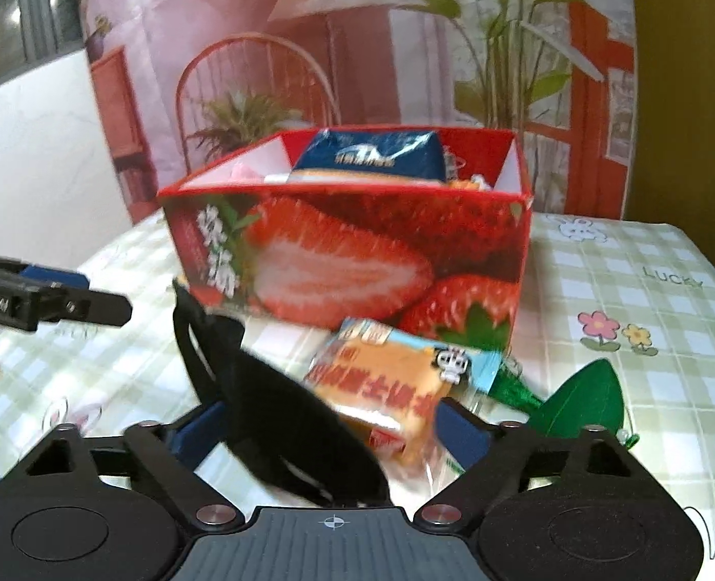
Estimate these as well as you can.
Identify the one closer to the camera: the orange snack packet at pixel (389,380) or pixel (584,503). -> That would be pixel (584,503).
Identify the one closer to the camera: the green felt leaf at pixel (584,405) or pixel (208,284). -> That would be the green felt leaf at pixel (584,405).
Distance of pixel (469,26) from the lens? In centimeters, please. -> Depth: 46.8cm.
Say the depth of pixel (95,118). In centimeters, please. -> Estimated at 91.6cm.
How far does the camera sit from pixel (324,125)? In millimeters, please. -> I'd estimate 658mm.
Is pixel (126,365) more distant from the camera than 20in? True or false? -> False.
